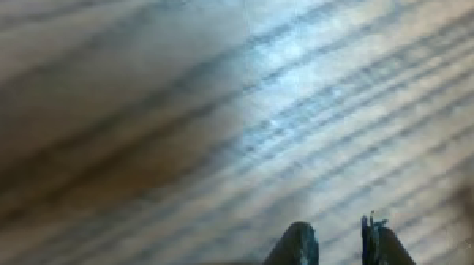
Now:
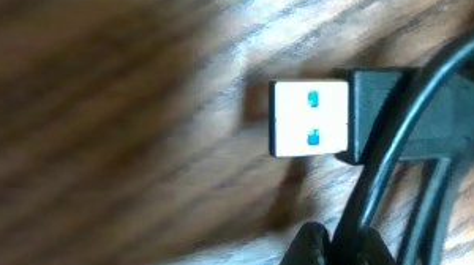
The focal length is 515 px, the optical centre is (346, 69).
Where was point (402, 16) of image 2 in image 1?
[357, 184]
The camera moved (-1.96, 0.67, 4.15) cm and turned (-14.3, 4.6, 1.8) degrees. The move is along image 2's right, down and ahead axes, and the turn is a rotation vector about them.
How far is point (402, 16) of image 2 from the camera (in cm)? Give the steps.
Same point in image 1: (357, 184)
Lens distortion: small
Without the rotation = (357, 184) rotated by (14.3, -4.6, -1.8) degrees = (317, 54)
Shift in x = 317 - 402 = -85 px
Pixels from centre = 317 - 346 = -29 px
Depth = (focal length * move right - pixels from centre * move ahead) / shift = (515 * (-1.96) - (-29) * 4.15) / (-85) = (-1009.4 - (-120.35)) / (-85) = -889.05 / (-85) = 10.5 cm
